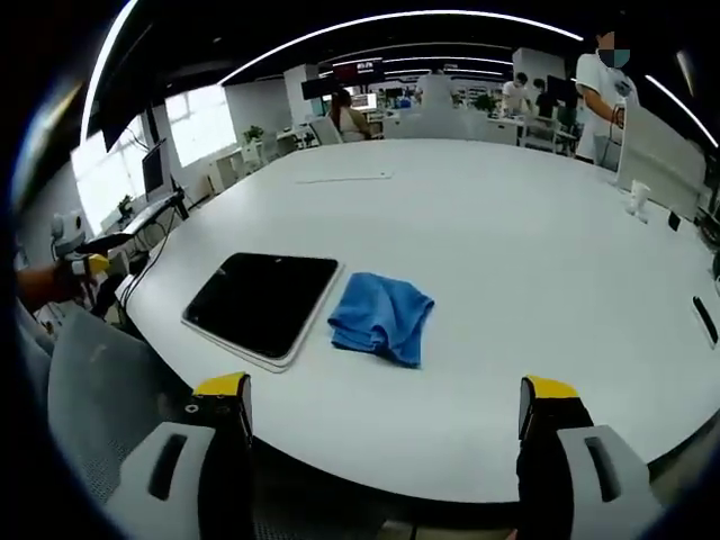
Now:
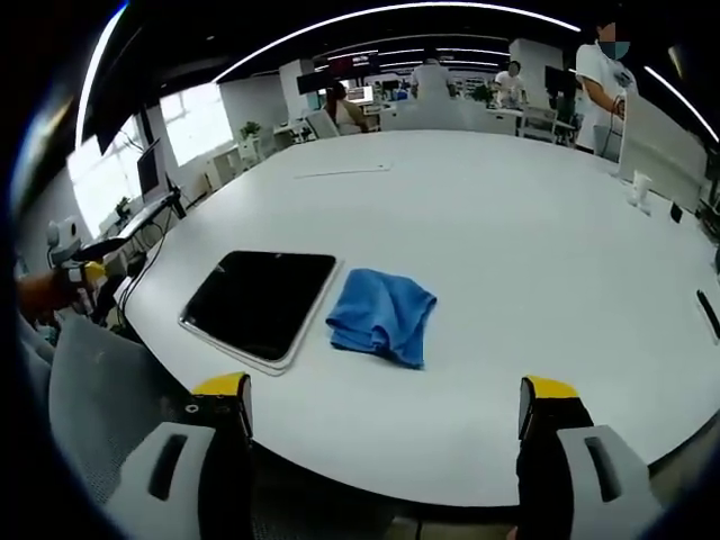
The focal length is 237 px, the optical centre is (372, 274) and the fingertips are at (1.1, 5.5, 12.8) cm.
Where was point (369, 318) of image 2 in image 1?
[369, 320]
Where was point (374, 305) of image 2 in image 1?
[373, 307]
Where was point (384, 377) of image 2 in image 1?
[382, 376]
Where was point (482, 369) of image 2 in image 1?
[477, 370]
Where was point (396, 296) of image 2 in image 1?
[395, 299]
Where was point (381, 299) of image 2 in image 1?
[381, 301]
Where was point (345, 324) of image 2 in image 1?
[346, 324]
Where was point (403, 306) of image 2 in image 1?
[401, 308]
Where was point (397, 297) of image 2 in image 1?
[396, 300]
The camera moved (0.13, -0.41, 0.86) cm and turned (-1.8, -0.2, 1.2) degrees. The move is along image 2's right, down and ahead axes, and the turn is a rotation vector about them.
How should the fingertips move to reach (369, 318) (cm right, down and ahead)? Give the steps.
Same point in image 1: (369, 320)
Lens distortion: small
Corrected for the turn = (369, 320) rotated by (1.8, 0.2, -1.2) degrees = (371, 312)
Disparity in y = 312 − 318 = -6 px, too small to triangulate
Depth ≈ 21.1 cm
Right of the camera = (x − centre x) × depth ÷ focal length = (369 − 372) × 21.1 ÷ 237 = -0.3 cm
Down from the camera = (y − centre y) × depth ÷ focal length = (318 − 274) × 21.1 ÷ 237 = 3.9 cm
Offset = (right, down, depth) − fingertips = (-0.3, 3.9, 21.1) − (1.1, 5.5, 12.8) = (-1.4, -1.6, 8.3) cm
Is that point where the fingertips would close? no
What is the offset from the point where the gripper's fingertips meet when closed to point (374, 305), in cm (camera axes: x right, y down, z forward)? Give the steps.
Same point in image 1: (373, 307)
Lens distortion: small
Corrected for the turn = (373, 307) rotated by (1.8, 0.2, -1.2) degrees = (374, 299)
Disparity in y = 299 − 305 = -6 px, too small to triangulate
Depth ≈ 21.5 cm
Right of the camera = (x − centre x) × depth ÷ focal length = (374 − 372) × 21.5 ÷ 237 = 0.2 cm
Down from the camera = (y − centre y) × depth ÷ focal length = (305 − 274) × 21.5 ÷ 237 = 2.8 cm
Offset = (right, down, depth) − fingertips = (0.2, 2.8, 21.5) − (1.1, 5.5, 12.8) = (-0.9, -2.7, 8.7) cm
Is that point where the fingertips would close? no
